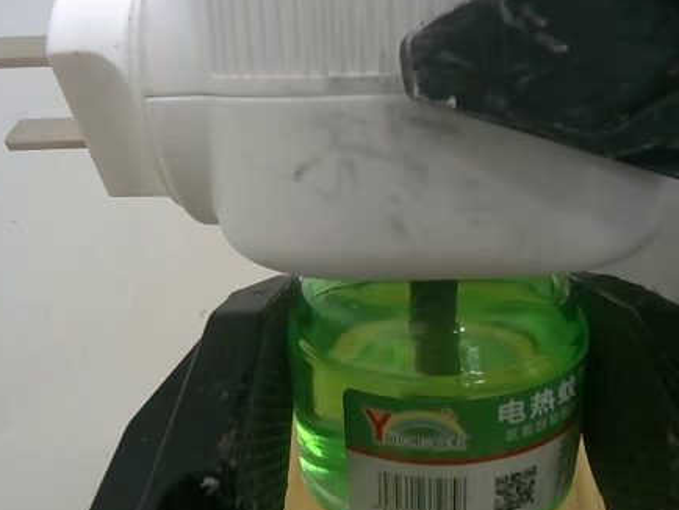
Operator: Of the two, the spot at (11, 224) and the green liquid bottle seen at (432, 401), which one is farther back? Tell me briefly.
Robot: Looks like the spot at (11, 224).
